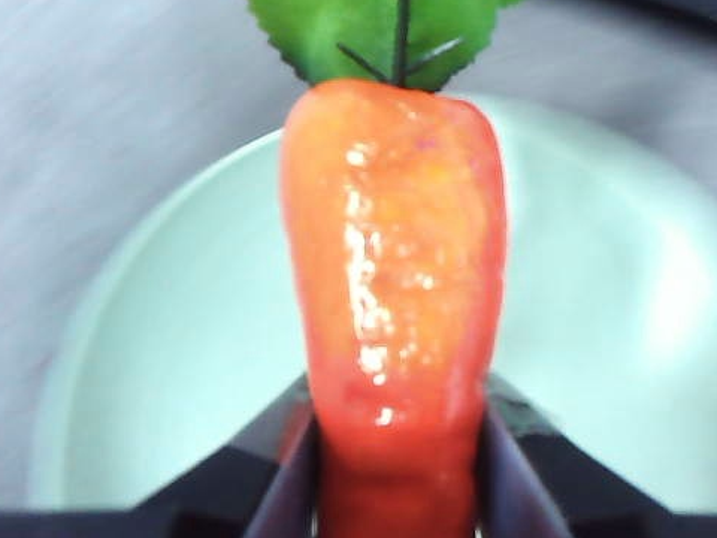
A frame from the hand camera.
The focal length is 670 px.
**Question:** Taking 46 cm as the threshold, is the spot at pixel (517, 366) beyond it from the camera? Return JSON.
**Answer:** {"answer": false}

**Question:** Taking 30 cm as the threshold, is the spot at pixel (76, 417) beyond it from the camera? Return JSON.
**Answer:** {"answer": false}

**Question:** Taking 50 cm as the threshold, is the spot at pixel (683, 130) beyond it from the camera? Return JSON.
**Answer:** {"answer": false}

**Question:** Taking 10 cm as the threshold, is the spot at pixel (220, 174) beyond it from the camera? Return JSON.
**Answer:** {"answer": true}

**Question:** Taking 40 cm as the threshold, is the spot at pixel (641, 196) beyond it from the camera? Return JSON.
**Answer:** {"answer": false}

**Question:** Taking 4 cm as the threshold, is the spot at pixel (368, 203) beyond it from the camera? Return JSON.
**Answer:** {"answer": true}

